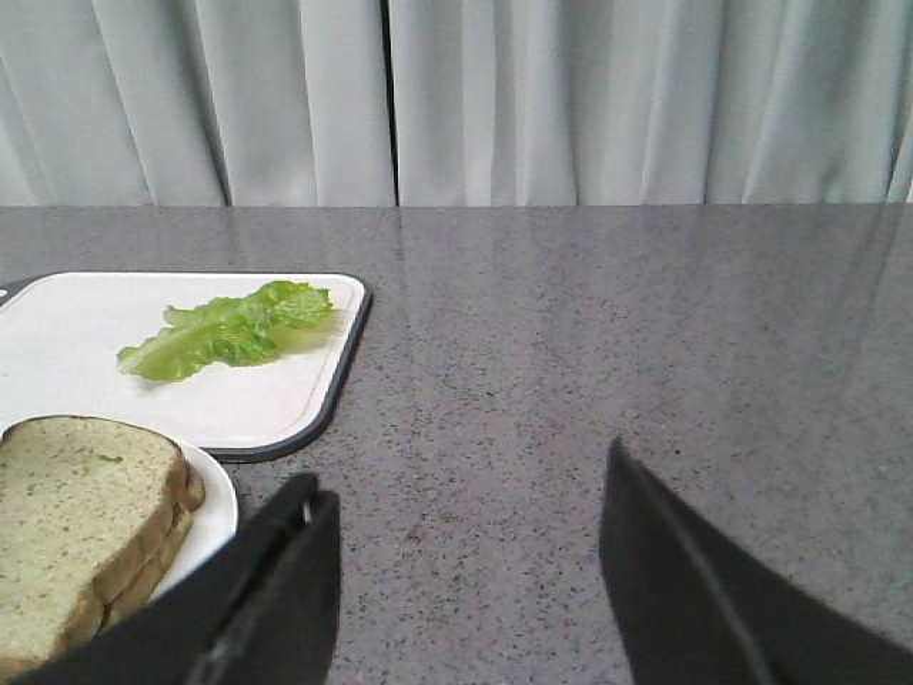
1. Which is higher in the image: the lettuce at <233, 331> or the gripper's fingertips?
The lettuce at <233, 331>.
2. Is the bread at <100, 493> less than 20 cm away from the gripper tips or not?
No.
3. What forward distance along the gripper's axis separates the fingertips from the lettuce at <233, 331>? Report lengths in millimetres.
385 mm.
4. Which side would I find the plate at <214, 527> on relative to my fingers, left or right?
Left.
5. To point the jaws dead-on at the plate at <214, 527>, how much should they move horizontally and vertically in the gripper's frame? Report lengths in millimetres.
Left 127 mm and down 154 mm.
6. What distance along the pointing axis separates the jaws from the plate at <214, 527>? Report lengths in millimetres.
205 mm.
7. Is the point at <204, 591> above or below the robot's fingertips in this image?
Below.
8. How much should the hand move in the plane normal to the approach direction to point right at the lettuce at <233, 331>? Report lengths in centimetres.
Left 16.7 cm and down 11.5 cm.
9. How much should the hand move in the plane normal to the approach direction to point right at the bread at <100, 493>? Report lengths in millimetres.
Left 177 mm and down 128 mm.
